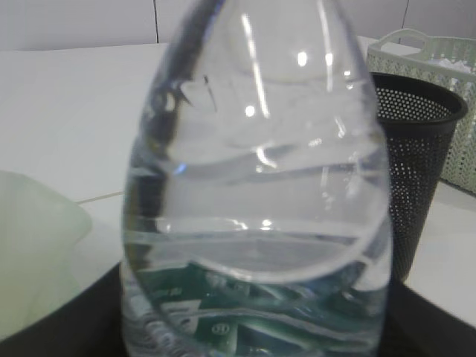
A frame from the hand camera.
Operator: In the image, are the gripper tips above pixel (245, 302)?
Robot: Yes.
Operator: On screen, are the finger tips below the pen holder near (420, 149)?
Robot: Yes.
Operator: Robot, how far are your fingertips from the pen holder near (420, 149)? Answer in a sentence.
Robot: Right now, the pen holder near (420, 149) is 0.104m from the gripper tips.
